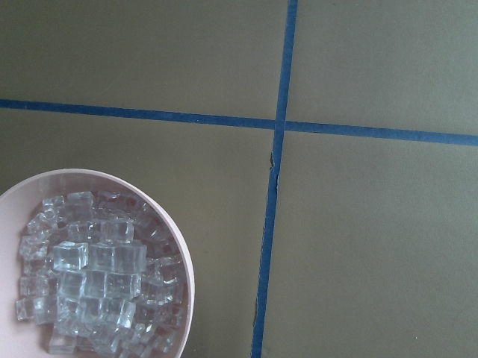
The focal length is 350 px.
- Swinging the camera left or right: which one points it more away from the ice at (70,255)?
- Right.
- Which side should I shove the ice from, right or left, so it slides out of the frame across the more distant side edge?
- Left.
